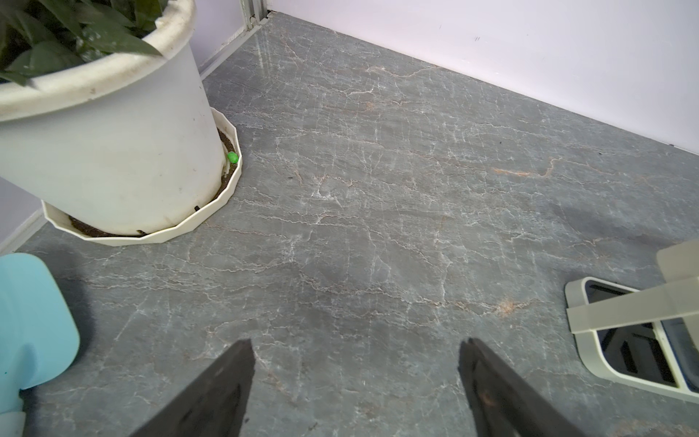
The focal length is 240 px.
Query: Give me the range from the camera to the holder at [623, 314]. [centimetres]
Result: Somewhere near 19.2 centimetres.
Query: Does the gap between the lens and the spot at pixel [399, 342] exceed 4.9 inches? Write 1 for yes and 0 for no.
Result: 1
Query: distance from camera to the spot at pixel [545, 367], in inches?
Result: 8.4 inches.
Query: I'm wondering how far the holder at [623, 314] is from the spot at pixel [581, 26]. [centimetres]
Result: 39.9 centimetres or so.
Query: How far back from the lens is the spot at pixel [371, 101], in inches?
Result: Close to 13.9 inches.
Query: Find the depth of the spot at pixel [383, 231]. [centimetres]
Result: It's roughly 25.5 centimetres from the lens.
